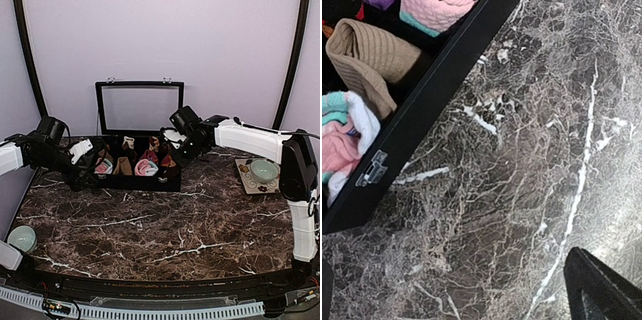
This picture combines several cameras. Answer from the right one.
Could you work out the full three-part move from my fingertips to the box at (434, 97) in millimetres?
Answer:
10 millimetres left, 9 millimetres up and 158 millimetres forward in the hand's frame.
